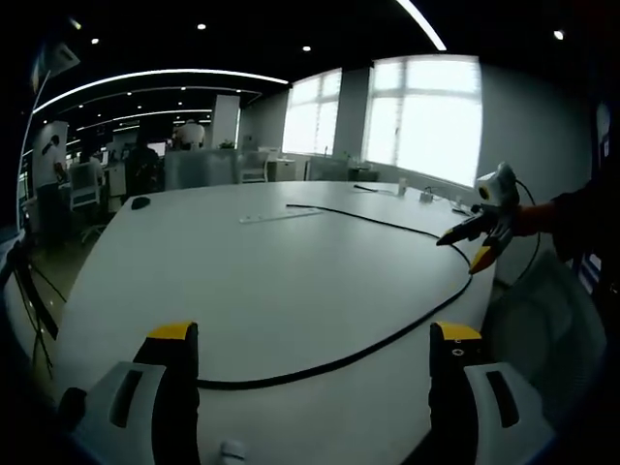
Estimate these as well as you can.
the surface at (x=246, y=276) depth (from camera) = 330 mm
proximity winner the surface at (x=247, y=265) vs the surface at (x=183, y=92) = the surface at (x=247, y=265)
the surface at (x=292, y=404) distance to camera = 142 mm
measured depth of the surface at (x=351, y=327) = 248 mm
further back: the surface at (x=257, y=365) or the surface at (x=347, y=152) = the surface at (x=347, y=152)
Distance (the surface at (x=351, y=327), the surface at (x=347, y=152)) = 3350 mm
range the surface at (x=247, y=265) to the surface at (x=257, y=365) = 208 mm
